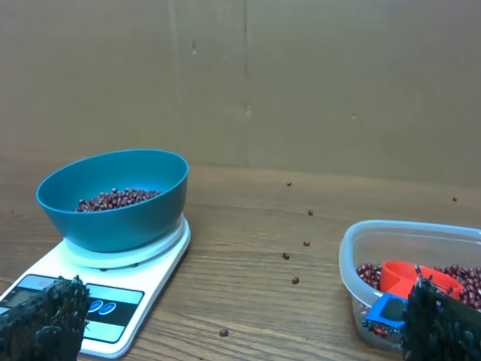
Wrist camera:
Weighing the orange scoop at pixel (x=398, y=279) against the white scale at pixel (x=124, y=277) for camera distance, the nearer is the orange scoop.
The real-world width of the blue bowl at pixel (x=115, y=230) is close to 14 cm.
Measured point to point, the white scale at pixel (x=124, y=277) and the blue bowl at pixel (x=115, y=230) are 6 cm apart.
